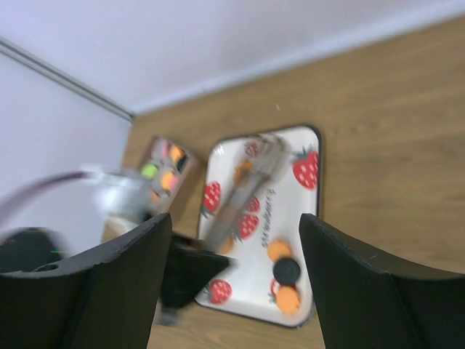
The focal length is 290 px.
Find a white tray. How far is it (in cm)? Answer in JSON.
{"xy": [241, 291], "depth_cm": 51.7}
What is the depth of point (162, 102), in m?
0.875
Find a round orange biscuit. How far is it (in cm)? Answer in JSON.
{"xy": [278, 250], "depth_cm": 48.0}
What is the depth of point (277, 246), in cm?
48.2
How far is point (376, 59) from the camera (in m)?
0.511
